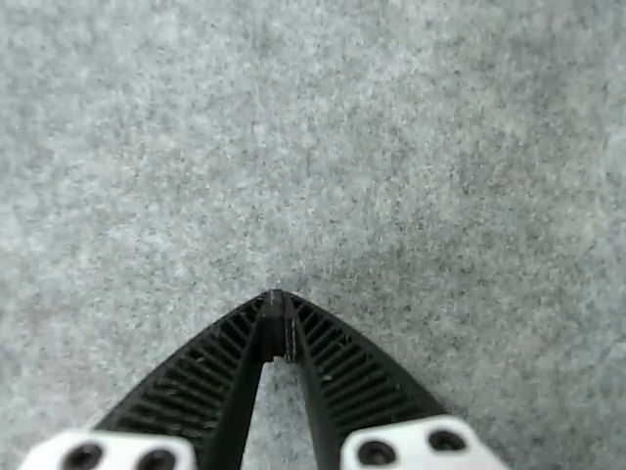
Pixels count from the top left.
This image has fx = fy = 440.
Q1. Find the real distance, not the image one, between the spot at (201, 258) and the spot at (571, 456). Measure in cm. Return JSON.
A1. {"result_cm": 11.5}

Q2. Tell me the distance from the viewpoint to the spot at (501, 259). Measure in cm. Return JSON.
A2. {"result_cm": 12.3}

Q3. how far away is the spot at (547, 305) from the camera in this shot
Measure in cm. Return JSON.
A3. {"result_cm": 12.1}

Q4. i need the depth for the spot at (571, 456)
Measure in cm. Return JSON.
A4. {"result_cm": 11.9}

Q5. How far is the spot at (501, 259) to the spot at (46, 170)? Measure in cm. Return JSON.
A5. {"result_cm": 13.2}

